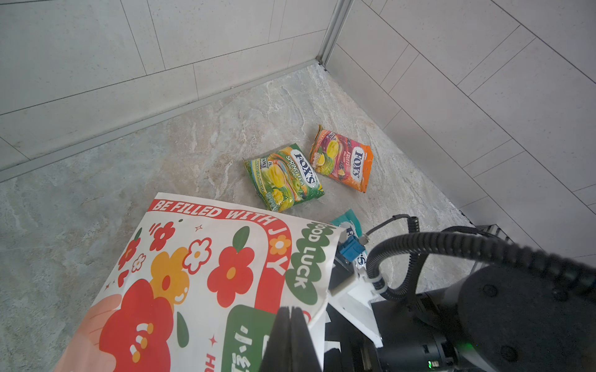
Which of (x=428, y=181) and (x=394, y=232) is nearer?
(x=394, y=232)

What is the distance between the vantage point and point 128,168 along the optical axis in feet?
1.304

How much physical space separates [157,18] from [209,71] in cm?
14.3

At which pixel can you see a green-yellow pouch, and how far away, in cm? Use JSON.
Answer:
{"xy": [286, 177], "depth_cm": 44.2}

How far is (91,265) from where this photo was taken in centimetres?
32.4

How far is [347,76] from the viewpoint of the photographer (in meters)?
0.716

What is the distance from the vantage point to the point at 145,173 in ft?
1.318

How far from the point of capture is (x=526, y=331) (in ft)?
0.345

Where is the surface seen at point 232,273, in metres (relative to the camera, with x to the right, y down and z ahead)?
(-0.045, 0.056, 0.167)

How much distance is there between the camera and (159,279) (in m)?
0.188

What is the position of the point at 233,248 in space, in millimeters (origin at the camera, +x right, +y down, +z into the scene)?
(-48, 41, 181)

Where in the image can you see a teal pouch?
(345,222)

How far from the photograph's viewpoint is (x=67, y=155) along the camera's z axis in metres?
0.380

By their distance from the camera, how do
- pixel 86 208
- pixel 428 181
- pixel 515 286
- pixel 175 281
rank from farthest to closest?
pixel 428 181 > pixel 86 208 > pixel 175 281 > pixel 515 286

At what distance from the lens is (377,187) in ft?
1.793

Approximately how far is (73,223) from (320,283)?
0.425 metres

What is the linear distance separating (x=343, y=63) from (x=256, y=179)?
542 mm

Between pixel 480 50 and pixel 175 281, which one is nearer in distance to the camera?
pixel 175 281

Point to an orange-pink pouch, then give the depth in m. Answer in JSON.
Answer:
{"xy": [343, 159], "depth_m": 0.512}

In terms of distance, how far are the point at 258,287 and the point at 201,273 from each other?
5.6 centimetres
